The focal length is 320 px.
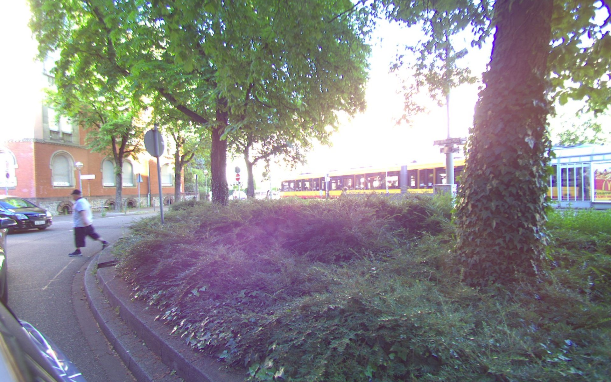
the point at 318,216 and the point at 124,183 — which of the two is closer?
the point at 318,216

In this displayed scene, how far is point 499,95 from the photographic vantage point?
312 centimetres

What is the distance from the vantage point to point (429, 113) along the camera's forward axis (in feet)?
32.5

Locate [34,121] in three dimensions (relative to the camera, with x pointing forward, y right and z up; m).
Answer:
(21.98, -18.46, 4.60)

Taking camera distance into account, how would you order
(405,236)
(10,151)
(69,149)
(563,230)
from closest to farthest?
(563,230), (405,236), (10,151), (69,149)

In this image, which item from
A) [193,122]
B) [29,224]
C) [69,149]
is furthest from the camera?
[69,149]

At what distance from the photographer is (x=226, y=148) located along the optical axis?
45.2 feet

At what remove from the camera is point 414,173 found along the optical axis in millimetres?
26027

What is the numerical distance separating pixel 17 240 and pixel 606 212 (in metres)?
16.1

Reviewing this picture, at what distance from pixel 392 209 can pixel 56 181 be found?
26553mm

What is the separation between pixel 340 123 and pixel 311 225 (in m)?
5.61

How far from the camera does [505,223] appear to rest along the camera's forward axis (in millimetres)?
3048

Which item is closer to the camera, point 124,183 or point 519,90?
point 519,90

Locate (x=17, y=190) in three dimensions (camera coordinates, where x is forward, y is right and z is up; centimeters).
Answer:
(2173, -1940, -1)

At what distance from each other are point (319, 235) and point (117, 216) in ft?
72.9

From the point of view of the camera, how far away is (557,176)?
118 inches

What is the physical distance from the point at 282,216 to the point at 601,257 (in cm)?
453

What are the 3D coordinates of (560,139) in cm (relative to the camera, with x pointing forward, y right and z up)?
(297, 243, 45)

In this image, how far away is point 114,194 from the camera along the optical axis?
28.9 metres

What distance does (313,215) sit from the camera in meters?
5.57

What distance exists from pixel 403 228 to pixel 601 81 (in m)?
3.56

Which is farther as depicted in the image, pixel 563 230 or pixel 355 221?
pixel 355 221

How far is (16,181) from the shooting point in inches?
855
